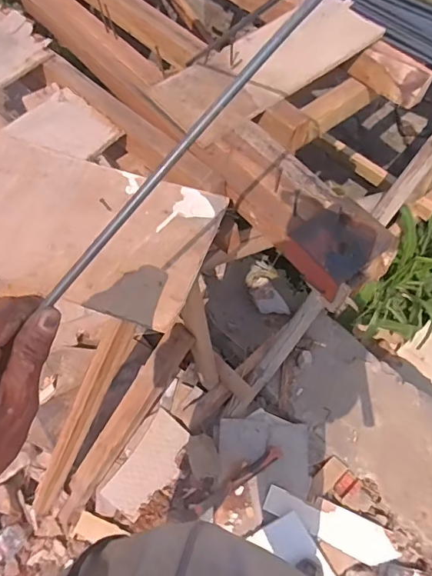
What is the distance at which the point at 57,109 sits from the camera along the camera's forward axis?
722mm

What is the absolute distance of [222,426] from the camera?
56.48 inches

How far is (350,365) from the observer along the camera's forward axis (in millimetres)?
1526

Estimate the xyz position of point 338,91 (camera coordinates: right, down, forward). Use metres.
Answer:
(0.209, -0.334, 0.794)

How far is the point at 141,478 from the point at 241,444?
0.315 meters

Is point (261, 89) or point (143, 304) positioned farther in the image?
point (261, 89)

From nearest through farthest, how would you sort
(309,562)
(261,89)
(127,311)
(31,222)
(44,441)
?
(127,311) < (31,222) < (261,89) < (309,562) < (44,441)

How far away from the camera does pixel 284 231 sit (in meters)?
0.602

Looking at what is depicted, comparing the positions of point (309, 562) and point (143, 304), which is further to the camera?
point (309, 562)

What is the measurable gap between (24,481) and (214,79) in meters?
1.260

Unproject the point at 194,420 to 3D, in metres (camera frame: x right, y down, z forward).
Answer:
(-0.064, 0.400, 1.425)

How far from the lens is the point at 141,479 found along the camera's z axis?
139.7 cm

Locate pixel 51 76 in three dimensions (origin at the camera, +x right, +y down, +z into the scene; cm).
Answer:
(-27.5, -35.4, 77.5)

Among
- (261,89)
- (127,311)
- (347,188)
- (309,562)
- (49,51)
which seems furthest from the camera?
(347,188)

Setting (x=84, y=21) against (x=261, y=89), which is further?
(x=84, y=21)

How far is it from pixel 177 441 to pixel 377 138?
1.366 m

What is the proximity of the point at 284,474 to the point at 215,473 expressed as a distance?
0.198 metres

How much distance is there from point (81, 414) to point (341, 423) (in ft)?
2.540

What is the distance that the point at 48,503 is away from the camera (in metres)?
1.310

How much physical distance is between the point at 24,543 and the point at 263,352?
0.856 m

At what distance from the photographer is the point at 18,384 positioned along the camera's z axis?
0.941 feet

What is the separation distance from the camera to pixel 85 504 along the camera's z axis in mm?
1352

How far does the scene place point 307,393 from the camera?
1485mm
